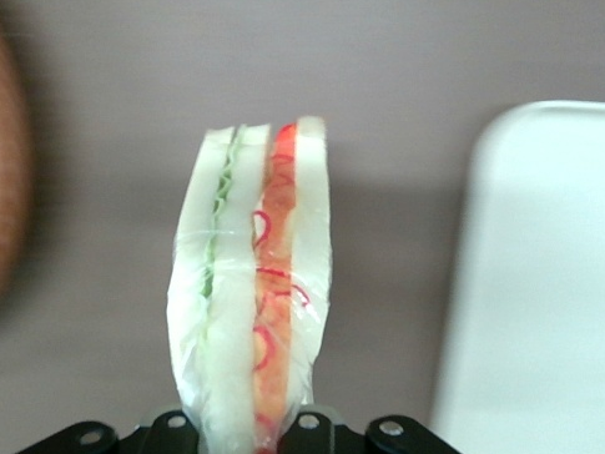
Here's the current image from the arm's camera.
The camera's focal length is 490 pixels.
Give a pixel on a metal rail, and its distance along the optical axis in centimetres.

I don't see the metal rail anywhere in the frame.

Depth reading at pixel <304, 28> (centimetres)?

About 25.9cm.

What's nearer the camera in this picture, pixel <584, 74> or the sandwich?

That's the sandwich.

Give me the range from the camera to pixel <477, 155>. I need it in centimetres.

It's roughly 27.3cm from the lens.

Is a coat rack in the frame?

no

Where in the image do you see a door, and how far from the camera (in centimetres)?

No door in view, so I can't say.

